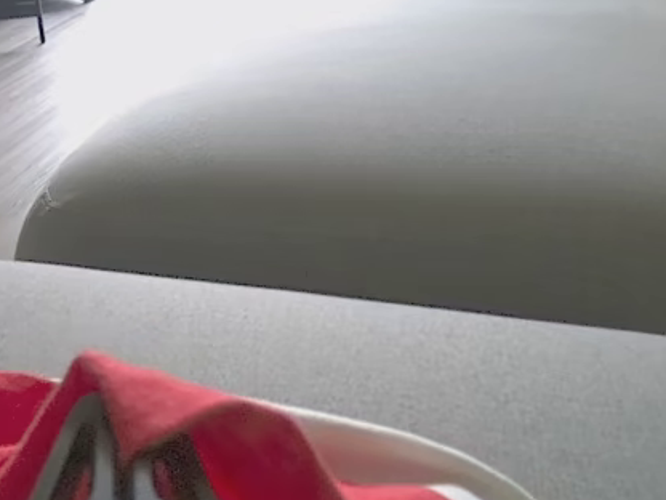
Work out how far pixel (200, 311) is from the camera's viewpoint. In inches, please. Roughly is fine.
14in
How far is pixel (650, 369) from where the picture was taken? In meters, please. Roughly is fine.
0.32m
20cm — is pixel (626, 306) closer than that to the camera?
Nope
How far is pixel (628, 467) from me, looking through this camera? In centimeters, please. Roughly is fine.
27cm
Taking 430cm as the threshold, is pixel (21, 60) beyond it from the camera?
Nope
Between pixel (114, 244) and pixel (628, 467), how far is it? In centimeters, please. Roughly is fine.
38cm
